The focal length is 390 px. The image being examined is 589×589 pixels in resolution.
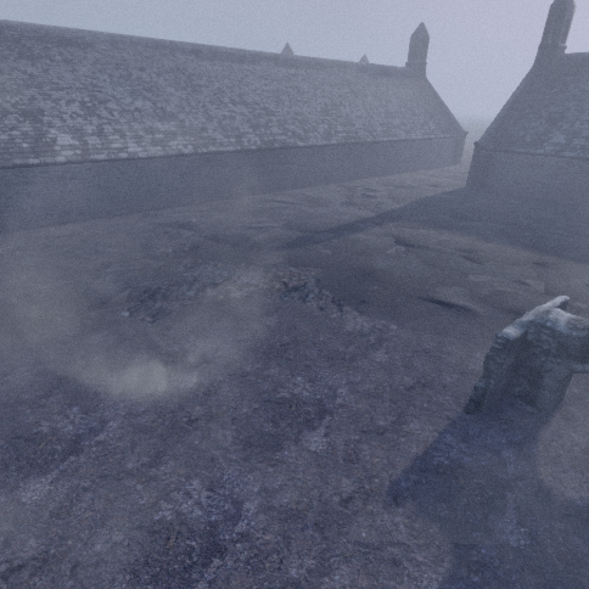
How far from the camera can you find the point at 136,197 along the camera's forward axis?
22532 mm

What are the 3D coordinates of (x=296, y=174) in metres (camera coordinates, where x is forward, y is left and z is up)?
(29.73, -0.13, 8.88)

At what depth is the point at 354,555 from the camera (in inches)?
206

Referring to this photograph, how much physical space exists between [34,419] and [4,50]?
22029 mm

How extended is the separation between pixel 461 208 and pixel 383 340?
1758 centimetres

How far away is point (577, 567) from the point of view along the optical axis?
5120mm

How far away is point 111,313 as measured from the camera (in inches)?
455

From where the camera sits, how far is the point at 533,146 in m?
27.7

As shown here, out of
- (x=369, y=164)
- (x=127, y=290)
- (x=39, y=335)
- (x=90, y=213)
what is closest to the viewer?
(x=39, y=335)

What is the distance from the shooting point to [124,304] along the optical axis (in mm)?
12073

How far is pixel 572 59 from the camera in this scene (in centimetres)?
2958

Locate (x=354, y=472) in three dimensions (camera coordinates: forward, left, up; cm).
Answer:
(650, -103, -307)

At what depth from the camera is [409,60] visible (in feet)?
145

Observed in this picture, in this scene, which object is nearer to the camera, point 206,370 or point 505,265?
point 206,370

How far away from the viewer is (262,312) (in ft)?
38.6

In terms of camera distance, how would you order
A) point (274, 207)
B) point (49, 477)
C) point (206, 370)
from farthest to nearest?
1. point (274, 207)
2. point (206, 370)
3. point (49, 477)

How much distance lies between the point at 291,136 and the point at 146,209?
12.1m

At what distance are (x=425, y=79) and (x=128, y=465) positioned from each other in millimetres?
49105

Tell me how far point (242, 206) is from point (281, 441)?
19179 millimetres

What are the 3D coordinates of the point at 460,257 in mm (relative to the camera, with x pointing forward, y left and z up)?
(16503, -6987, 1525)

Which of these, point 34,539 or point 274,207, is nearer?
point 34,539

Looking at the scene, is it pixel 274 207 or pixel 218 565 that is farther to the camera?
pixel 274 207

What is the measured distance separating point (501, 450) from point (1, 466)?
8.85 m
